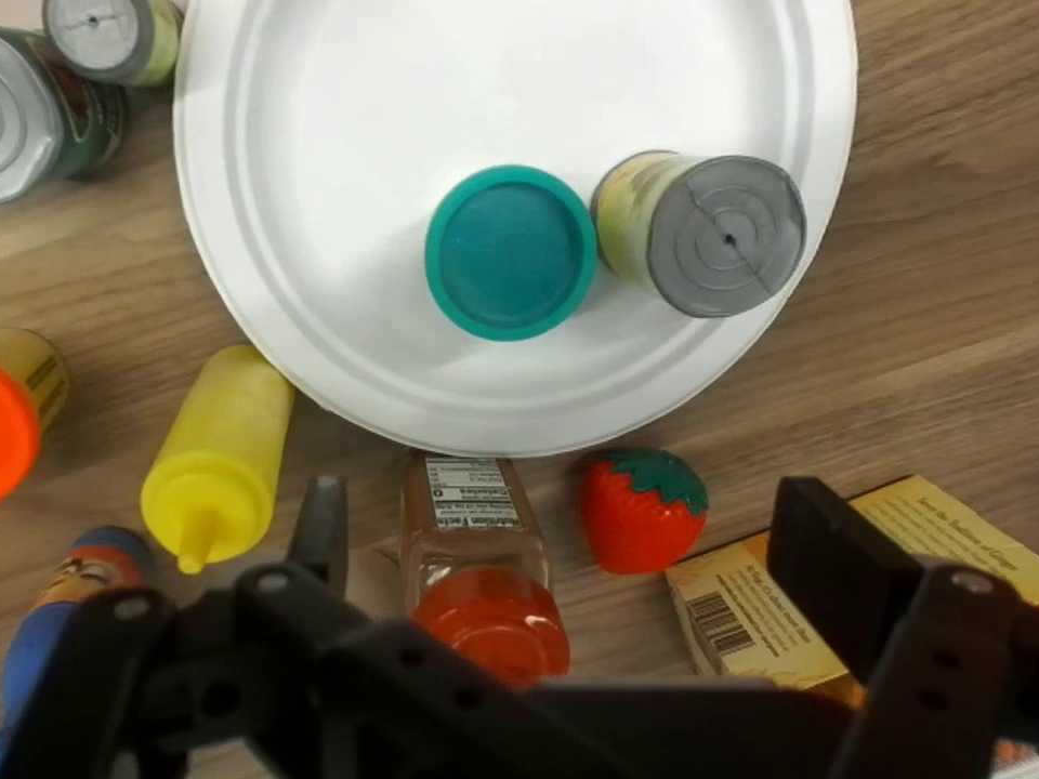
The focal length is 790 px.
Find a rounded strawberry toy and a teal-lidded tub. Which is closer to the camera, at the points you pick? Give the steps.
Rounded strawberry toy: at (643, 518), depth ≈ 28.1 cm
Teal-lidded tub: at (513, 251), depth ≈ 23.1 cm
Comparison: 23.1 < 28.1
Answer: teal-lidded tub
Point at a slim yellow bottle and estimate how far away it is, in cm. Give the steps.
Location: (224, 456)
Edges: (167, 435), (276, 489)
Apparent size = sqrt((276 - 167)^2 + (489 - 435)^2) = 122 px
Physical size ≈ 3.5 cm
Distance = focal length * physical size / apparent size = 790 * 3.5 / 122 = 22.7 cm
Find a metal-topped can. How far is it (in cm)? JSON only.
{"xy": [727, 235], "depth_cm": 22.0}
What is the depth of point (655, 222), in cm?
21.9
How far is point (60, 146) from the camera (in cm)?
20.6
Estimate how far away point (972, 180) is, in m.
0.286
